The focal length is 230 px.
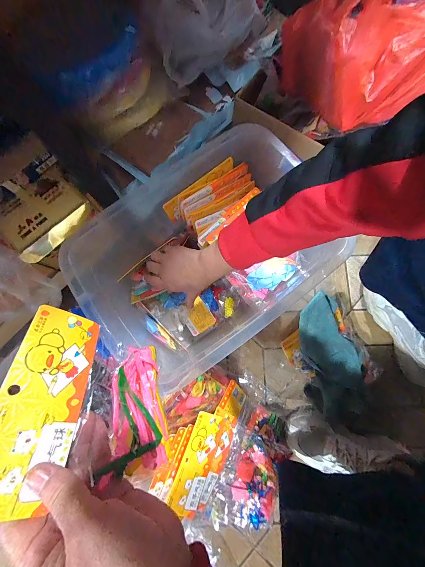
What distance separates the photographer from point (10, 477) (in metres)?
0.160

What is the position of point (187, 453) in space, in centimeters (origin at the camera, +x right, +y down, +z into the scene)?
(-4.1, 28.0, 38.1)

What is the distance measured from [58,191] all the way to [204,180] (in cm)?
22.8

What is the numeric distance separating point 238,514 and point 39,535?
0.341 m

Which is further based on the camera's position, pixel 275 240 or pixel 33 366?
pixel 275 240

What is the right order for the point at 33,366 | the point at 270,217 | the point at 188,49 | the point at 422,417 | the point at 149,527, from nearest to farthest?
the point at 149,527 → the point at 33,366 → the point at 270,217 → the point at 188,49 → the point at 422,417

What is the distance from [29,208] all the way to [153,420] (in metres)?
0.335

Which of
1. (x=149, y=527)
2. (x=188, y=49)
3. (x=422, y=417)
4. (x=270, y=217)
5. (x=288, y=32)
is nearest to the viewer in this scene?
(x=149, y=527)

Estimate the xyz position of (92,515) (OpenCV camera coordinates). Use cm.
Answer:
(-7.7, 15.0, 14.9)

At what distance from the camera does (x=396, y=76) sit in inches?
11.40

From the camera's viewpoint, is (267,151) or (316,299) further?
(316,299)

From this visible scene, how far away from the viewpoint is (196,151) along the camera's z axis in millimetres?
412

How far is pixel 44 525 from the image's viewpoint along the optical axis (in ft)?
0.515

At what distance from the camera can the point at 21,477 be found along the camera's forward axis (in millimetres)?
163

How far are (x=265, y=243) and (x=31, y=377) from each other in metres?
0.265

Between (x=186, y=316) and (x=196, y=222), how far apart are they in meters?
0.201

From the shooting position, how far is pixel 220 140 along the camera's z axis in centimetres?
39.7

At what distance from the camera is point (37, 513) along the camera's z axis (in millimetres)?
160

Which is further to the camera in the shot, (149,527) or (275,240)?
(275,240)

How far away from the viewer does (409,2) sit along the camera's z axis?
0.292m

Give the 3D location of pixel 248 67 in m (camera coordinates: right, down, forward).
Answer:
(0.067, -0.404, 0.431)

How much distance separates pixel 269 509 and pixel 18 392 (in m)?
0.393

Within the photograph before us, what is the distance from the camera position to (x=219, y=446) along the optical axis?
16.44 inches
